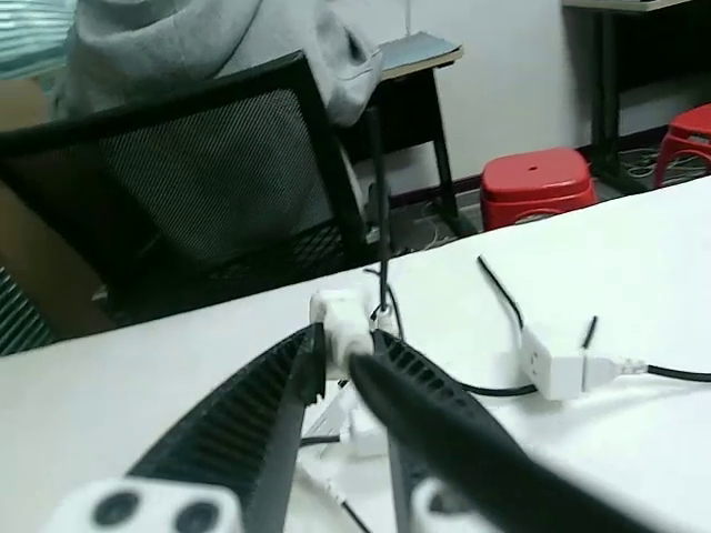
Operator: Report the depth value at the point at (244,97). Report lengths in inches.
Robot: about 22.5 inches
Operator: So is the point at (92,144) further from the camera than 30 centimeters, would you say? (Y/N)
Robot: Y
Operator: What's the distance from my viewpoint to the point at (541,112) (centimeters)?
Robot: about 157.7 centimeters
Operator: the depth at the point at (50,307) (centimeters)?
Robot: about 89.2 centimeters
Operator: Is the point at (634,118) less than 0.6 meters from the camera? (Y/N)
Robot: N
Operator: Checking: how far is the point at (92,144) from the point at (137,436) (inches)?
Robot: about 15.4 inches
